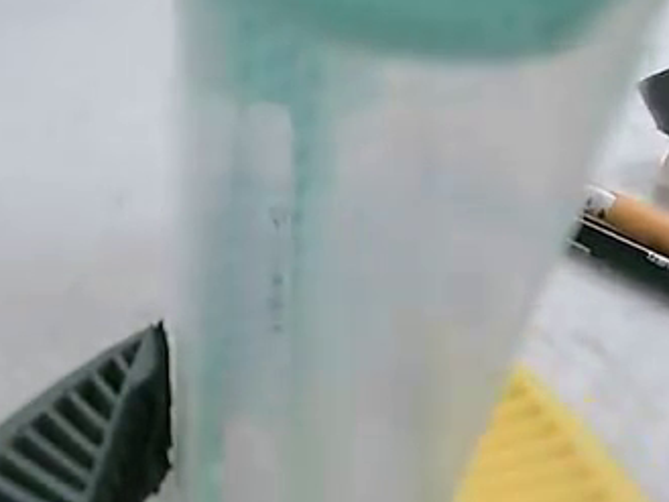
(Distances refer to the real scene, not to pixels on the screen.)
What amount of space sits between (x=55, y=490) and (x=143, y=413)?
2.4 cm

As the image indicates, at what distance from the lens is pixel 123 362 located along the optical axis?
0.131 meters

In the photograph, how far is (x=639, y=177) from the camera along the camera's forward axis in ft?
1.082

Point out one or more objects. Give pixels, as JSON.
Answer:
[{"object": "pouch", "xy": [389, 196]}]

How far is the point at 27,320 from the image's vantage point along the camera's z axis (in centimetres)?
27.9

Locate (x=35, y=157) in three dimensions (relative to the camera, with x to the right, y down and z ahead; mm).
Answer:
(-109, -34, 325)

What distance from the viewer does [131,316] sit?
28.0 centimetres

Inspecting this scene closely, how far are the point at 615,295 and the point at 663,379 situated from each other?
30mm

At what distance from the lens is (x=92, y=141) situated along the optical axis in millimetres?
331

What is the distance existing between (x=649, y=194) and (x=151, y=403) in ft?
0.791

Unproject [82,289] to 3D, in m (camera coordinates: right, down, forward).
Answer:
(-0.080, 0.013, 0.287)

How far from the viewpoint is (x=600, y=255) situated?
0.997 feet

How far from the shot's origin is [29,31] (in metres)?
0.374

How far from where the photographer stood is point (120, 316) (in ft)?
0.917
